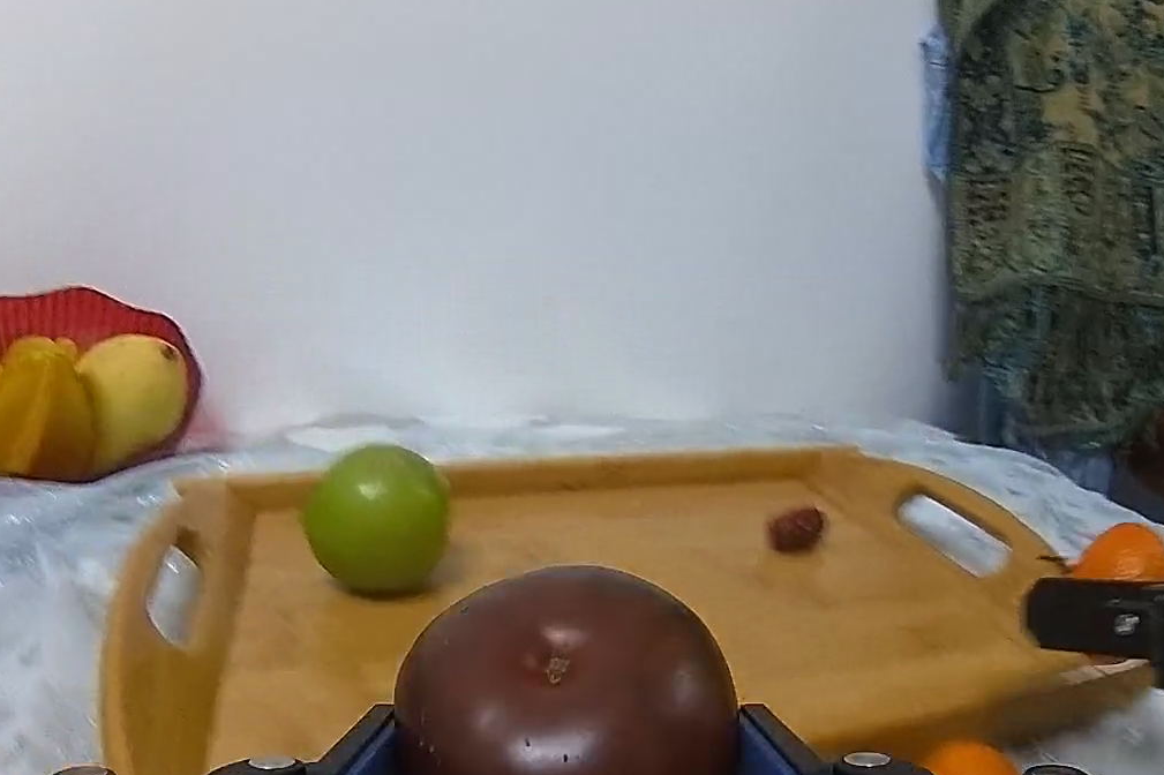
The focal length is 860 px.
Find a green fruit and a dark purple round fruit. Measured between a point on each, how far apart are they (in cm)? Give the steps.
Green fruit: pixel (377, 516), depth ≈ 32.1 cm
Dark purple round fruit: pixel (563, 708), depth ≈ 12.6 cm
Offset across the image ≈ 7.8 cm
Depth offset = 32.1 - 12.6 = 19.5 cm
Straight-line distance = √(offset across the image² + depth offset²) = √(7.8² + 19.5²) = 21.0 cm
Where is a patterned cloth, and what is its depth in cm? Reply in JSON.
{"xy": [1120, 99], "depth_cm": 68.6}
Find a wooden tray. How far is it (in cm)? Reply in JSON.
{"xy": [870, 640], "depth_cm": 31.7}
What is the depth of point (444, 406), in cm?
73.7
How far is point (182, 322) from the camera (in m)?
0.651
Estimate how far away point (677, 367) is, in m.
0.780
